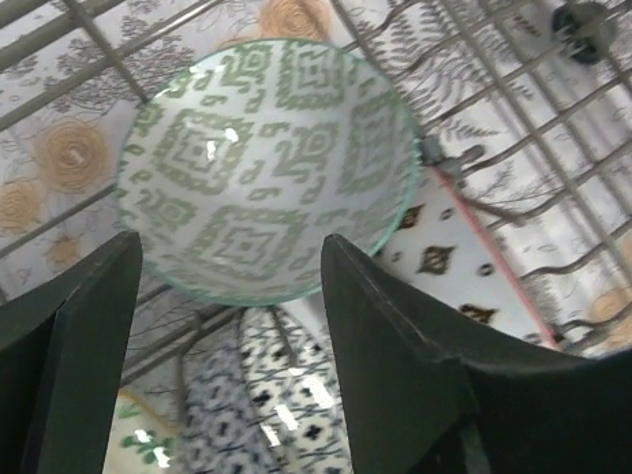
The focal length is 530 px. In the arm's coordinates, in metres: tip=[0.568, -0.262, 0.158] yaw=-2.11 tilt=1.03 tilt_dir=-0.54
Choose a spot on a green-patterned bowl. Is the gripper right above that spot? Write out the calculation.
Green-patterned bowl: at (276, 145)
Spot straight below the gripper: (232, 247)
Gap right in the image ≈ 0.021 m
Gap up in the image ≈ 0.047 m
Image right, in the arm's axes = (cos(yaw), sin(yaw)) = (cos(-2.11), sin(-2.11)) = (-0.513, -0.858)
Image up, in the arm's axes = (-sin(yaw), cos(yaw)) = (0.858, -0.513)
Move = gap right × image right + gap up × image up = 0.021 × (-0.513, -0.858) + 0.047 × (0.858, -0.513) = (0.030, -0.042) m
Goal = tip + move = (0.568, -0.262) + (0.030, -0.042) = (0.598, -0.304) m
Distance to move = √(0.030² + (-0.042)²) = 0.052 m
Lined up (within 0.02 m)? 0.052 ≥ 0.02, so no
